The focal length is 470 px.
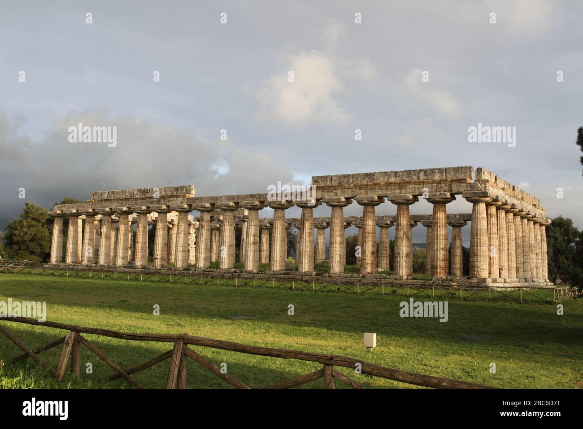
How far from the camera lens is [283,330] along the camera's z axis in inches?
831

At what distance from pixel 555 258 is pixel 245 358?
6570 centimetres

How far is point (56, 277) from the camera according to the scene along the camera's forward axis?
150 feet

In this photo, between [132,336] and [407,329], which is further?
[407,329]

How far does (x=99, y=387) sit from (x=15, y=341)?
2700 millimetres

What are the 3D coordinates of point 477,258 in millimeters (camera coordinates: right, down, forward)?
(14586, 3466, 36969)

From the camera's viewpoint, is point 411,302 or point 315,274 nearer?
point 411,302

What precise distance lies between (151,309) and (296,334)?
33.5 ft

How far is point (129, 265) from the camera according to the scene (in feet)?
179

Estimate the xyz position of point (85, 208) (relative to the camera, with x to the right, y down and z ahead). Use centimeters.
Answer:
(-2650, -72, 6059)

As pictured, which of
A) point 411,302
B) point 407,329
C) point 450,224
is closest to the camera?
point 407,329

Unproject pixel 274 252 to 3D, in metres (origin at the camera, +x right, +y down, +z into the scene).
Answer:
(-1.63, 3.66, 45.56)

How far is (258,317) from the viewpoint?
2489 centimetres

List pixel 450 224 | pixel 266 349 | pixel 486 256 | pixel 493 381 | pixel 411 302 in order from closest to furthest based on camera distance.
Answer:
pixel 266 349, pixel 493 381, pixel 411 302, pixel 486 256, pixel 450 224

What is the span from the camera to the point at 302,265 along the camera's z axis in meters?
43.7

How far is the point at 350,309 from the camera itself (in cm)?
2744

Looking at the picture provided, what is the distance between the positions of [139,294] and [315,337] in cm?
1835

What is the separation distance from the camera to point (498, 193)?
39.4 meters

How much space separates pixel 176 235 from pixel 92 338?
37524mm

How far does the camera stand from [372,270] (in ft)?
133

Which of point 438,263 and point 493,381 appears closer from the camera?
point 493,381

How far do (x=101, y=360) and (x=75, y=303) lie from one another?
16645mm

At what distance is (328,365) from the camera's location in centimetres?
793
